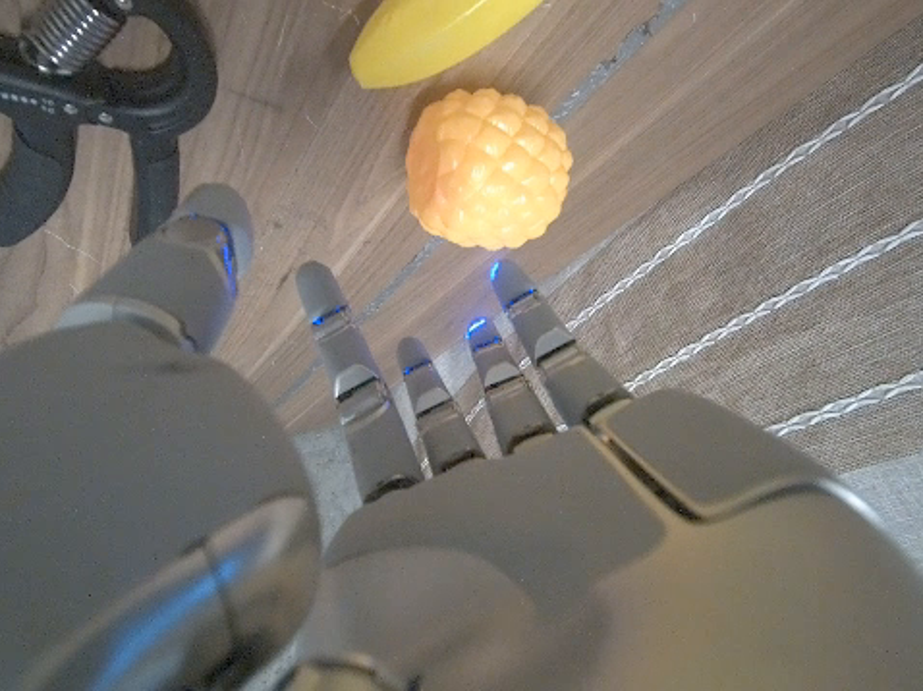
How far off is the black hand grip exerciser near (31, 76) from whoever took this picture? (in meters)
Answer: 0.157 m from the camera.
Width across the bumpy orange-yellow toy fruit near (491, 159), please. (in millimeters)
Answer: Something like 93 mm.
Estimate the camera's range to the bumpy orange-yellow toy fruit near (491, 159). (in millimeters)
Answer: About 228 mm.
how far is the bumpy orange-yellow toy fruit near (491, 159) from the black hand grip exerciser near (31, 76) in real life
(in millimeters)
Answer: That's roughly 187 mm.
